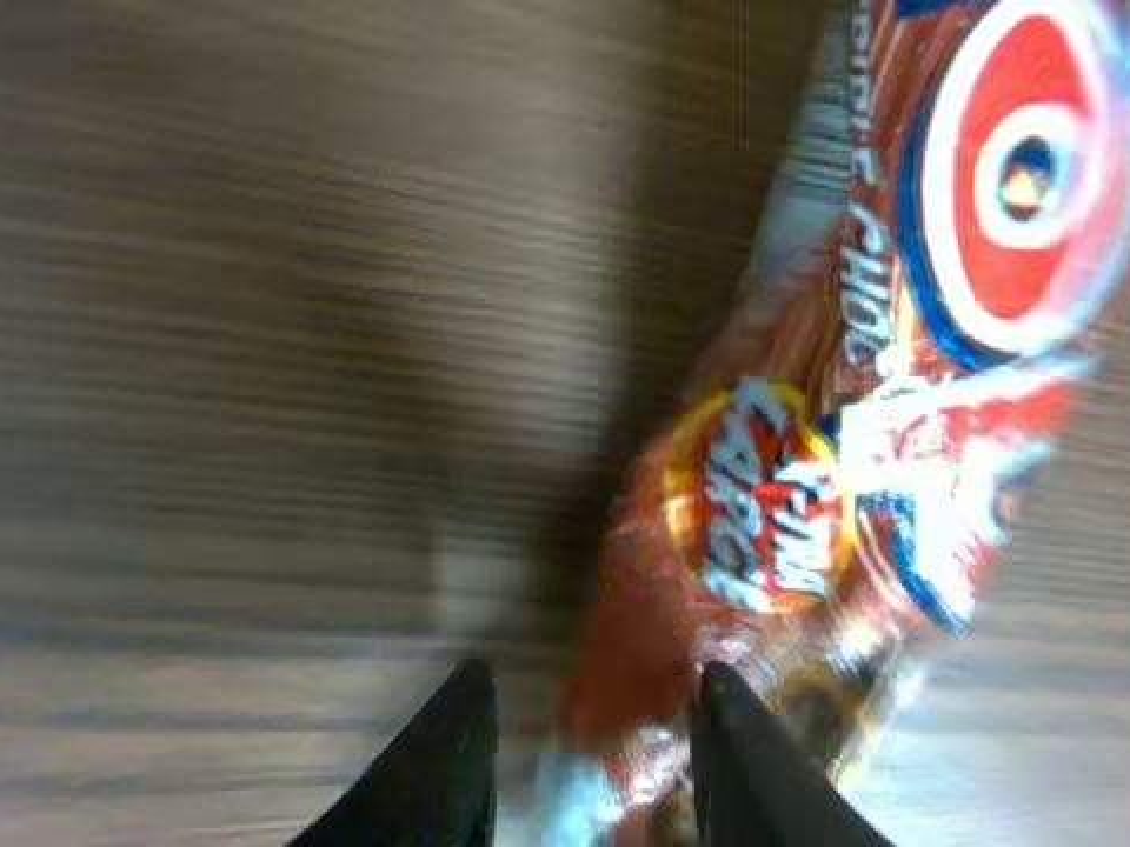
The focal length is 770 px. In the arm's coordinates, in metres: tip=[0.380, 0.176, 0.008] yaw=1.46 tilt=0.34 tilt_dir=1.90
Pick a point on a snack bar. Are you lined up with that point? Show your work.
Snack bar: pixel (879, 448)
Spot straight below the gripper: (552, 624)
Offset right in the image ≈ 0.041 m
Offset up in the image ≈ 0.028 m
Image right, in the arm's axes = (cos(yaw), sin(yaw)) = (cos(1.46), sin(1.46)) = (0.111, 0.994)
Image up, in the arm's axes = (-sin(yaw), cos(yaw)) = (-0.994, 0.111)
Move = offset right × image right + offset up × image up = 0.041 × (0.111, 0.994) + 0.028 × (-0.994, 0.111) = (-0.023, 0.044) m
New position = tip + move = (0.380, 0.176) + (-0.023, 0.044) = (0.357, 0.220) m
Length of the move = √((-0.023)² + 0.044²) = 0.050 m
Lined up (within 0.02 m)? 0.050 ≥ 0.02, so no
